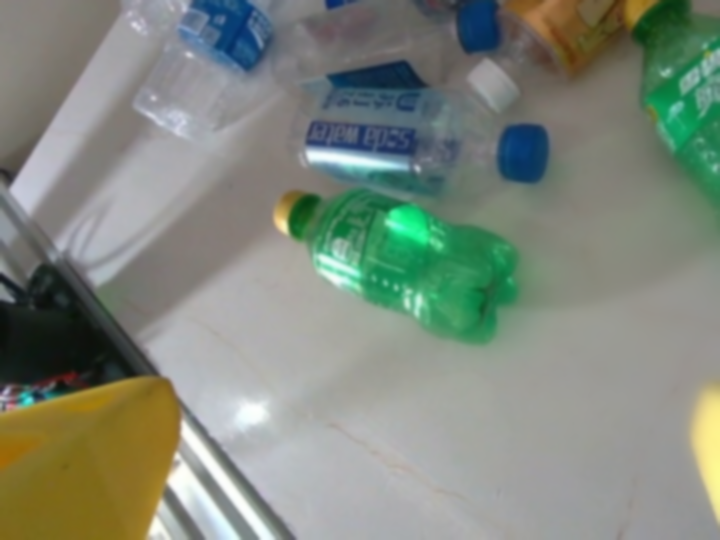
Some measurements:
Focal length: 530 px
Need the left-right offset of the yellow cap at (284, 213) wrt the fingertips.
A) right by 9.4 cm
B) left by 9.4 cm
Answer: B)
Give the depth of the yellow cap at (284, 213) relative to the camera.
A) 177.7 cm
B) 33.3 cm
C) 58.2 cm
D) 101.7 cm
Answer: B)
